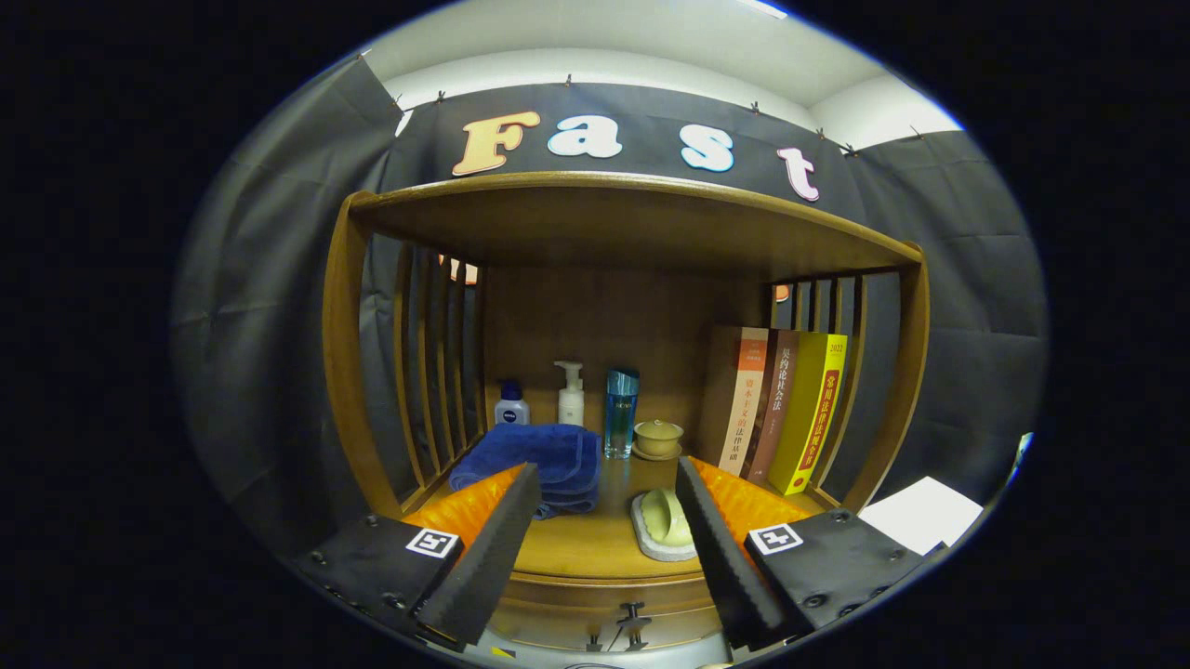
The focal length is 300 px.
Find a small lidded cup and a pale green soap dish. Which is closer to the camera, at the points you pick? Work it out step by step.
Small lidded cup: pixel (658, 437), depth ≈ 46.4 cm
Pale green soap dish: pixel (665, 525), depth ≈ 26.3 cm
Compare the depths: 26.3 < 46.4
Closer to the camera: pale green soap dish
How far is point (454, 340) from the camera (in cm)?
41.1
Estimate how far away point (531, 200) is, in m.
0.200
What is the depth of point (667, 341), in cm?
53.0
